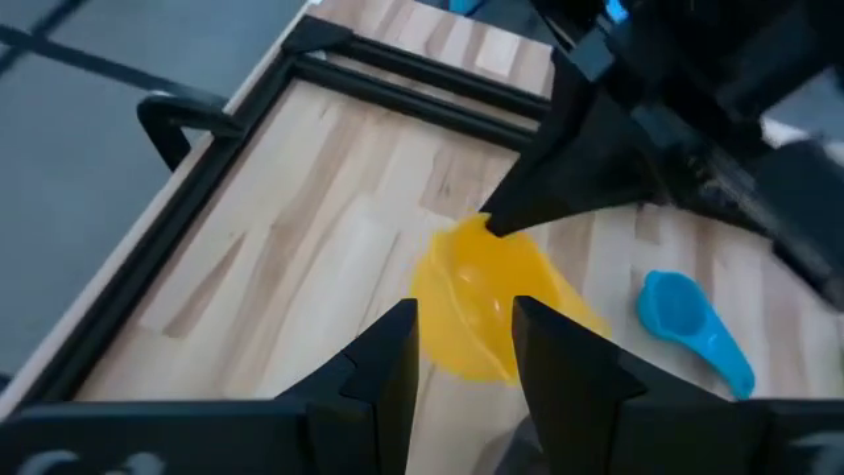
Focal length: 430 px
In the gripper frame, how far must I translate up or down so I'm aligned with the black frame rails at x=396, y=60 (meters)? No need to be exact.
up: 0.08
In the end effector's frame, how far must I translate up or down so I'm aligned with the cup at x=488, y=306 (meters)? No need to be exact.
down: 0.04
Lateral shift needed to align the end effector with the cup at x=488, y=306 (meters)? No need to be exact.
right: 0.02
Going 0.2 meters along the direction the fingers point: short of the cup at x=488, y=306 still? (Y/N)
N
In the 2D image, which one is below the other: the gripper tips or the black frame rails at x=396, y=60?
the gripper tips
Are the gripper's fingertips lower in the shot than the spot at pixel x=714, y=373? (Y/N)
N
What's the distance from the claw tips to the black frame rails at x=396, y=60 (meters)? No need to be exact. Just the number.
0.44
